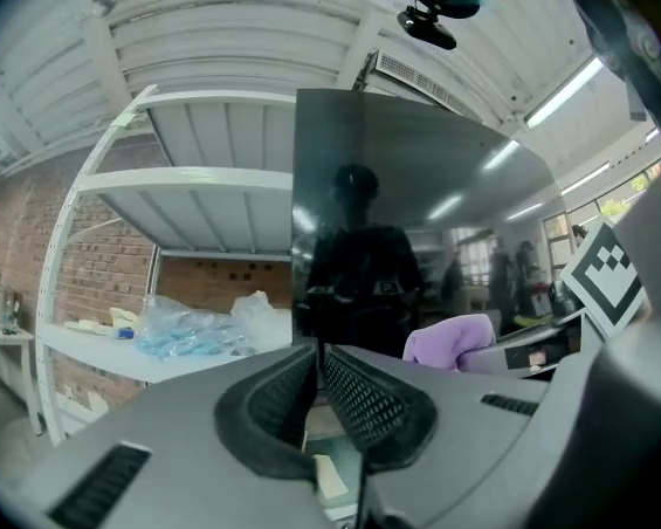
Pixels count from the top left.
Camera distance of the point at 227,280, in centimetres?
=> About 90.0 centimetres.
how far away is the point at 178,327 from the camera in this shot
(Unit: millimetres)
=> 285 millimetres, roughly.
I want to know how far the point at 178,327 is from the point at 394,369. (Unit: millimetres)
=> That's roughly 413 millimetres.
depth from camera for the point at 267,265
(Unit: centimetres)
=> Close to 99.6 centimetres.
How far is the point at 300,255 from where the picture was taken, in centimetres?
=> It's about 28.6 centimetres away.
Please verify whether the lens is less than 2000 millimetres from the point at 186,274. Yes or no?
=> Yes
